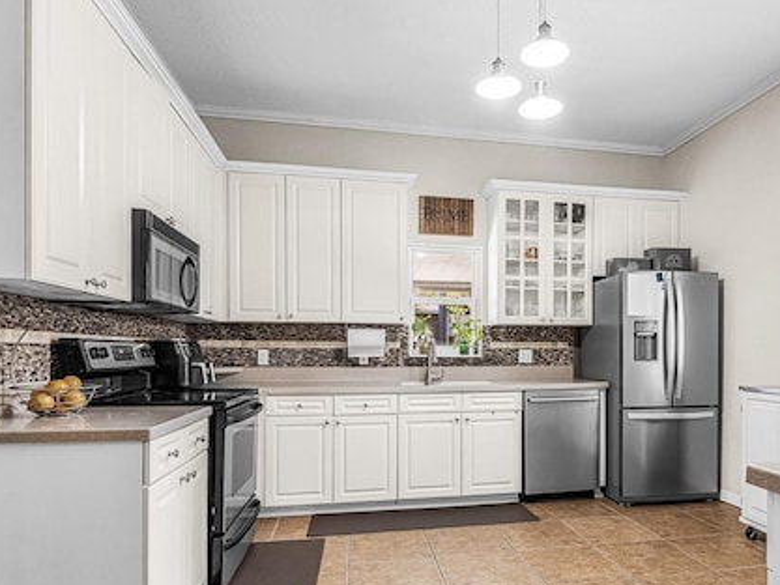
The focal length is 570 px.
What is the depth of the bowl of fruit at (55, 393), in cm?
214.3
